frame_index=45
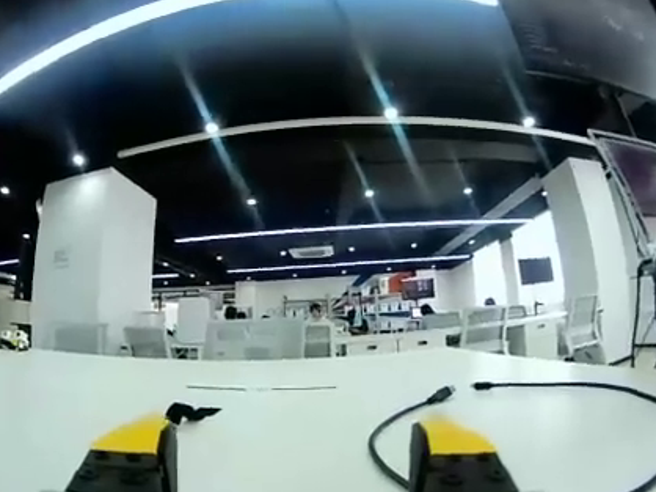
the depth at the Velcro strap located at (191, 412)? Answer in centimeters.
approx. 34 cm
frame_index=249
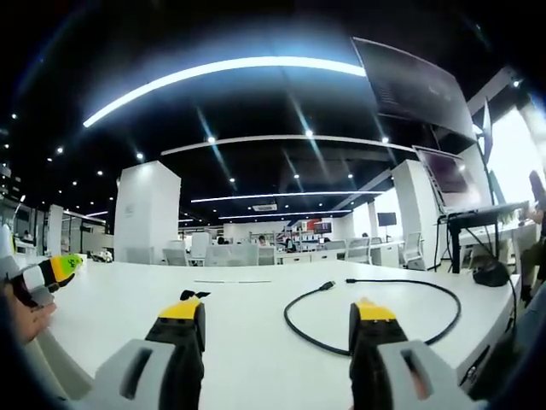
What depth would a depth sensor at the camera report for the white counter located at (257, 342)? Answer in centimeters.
approx. 18 cm
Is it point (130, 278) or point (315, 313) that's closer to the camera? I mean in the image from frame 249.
point (315, 313)
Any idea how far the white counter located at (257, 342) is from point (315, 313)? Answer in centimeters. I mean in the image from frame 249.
approx. 13 cm
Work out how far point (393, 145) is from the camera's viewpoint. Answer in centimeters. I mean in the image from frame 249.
approx. 287 cm
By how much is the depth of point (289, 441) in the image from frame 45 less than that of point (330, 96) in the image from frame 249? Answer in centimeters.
194 cm
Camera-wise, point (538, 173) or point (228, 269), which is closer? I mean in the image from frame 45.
point (538, 173)
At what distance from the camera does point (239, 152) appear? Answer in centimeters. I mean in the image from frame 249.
approx. 371 cm
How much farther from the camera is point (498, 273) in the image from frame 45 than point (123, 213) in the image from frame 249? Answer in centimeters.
320 cm
